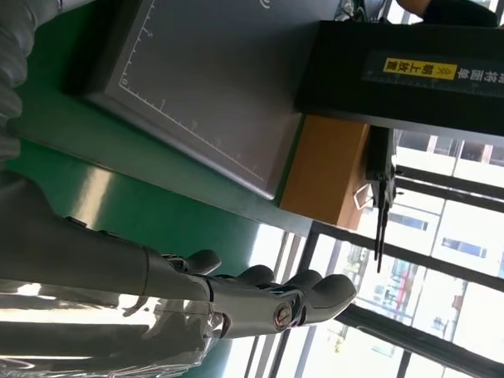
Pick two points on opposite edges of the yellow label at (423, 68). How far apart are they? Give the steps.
Real size ≈ 9.3 cm
Opposite edges: (386, 64), (456, 72)
Apparent size = √((456 - 386)² + (72 - 64)²) = 70 px
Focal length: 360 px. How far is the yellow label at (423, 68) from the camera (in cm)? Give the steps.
Distance = focal length × real size / apparent size = 360 × 9.3 / 70 = 47.8 cm
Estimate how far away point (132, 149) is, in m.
0.340
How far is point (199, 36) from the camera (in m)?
0.338
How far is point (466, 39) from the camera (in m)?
0.479
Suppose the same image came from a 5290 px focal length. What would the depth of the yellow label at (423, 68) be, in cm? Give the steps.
Distance = focal length × real size / apparent size = 5290 × 9.3 / 70 = 702.8 cm
